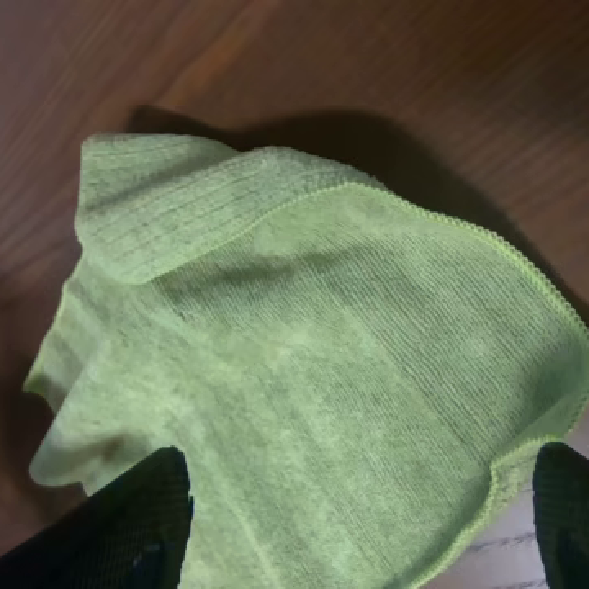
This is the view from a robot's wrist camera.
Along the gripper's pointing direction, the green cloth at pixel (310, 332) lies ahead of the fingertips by 5.5 inches.
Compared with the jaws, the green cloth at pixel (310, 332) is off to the left.
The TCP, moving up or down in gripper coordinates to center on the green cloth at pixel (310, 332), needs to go 1.8 inches down.
